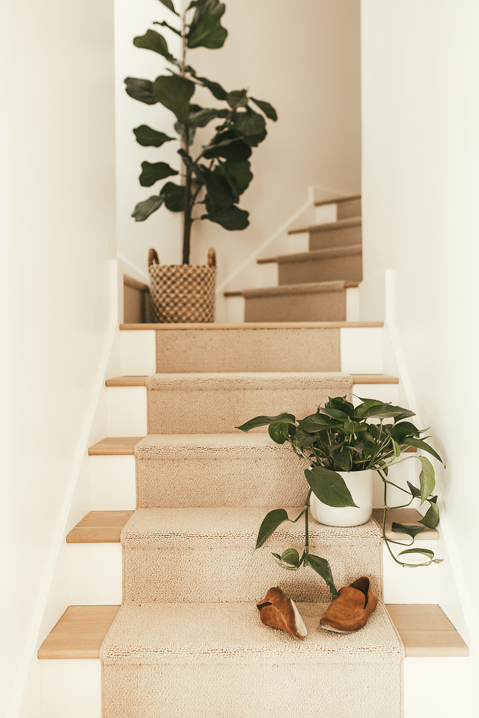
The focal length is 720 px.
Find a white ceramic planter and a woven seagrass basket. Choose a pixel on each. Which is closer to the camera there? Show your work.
White ceramic planter: pixel (347, 512), depth ≈ 189.2 cm
Woven seagrass basket: pixel (182, 290), depth ≈ 290.5 cm
Compare the depths: 189.2 < 290.5
Answer: white ceramic planter
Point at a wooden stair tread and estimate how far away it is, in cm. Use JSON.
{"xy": [99, 621], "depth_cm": 180.0}
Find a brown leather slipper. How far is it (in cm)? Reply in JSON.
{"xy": [350, 607], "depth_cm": 176.0}
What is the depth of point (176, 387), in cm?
230.7
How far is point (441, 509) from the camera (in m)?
1.889
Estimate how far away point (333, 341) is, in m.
2.579
